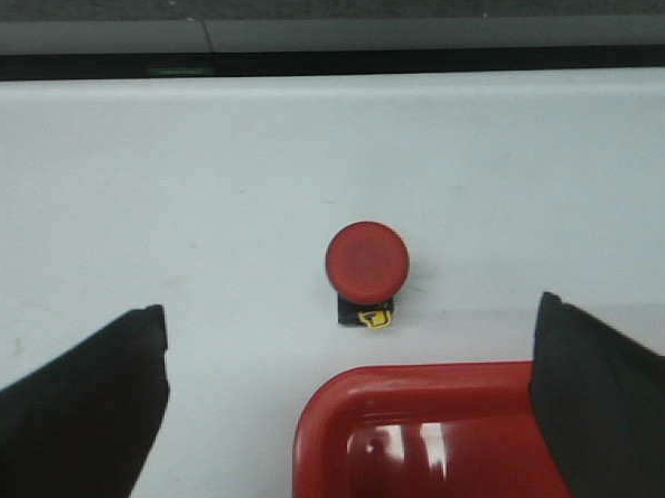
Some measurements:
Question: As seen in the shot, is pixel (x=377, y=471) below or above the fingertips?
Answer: Pixel (x=377, y=471) appears below the fingertips in the shot.

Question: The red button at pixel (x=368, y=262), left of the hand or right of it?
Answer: I'm going with right.

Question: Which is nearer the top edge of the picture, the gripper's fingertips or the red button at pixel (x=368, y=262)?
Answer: The red button at pixel (x=368, y=262) is closer to the top edge than the gripper's fingertips.

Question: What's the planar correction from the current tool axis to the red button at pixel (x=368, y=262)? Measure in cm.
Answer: Shift 1.1 cm right and 2.9 cm down.

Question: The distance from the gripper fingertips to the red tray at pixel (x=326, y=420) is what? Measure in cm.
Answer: approx 15.1 cm

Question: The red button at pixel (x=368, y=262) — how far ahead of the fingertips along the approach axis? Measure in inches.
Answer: 4.6 in in the pointing direction.

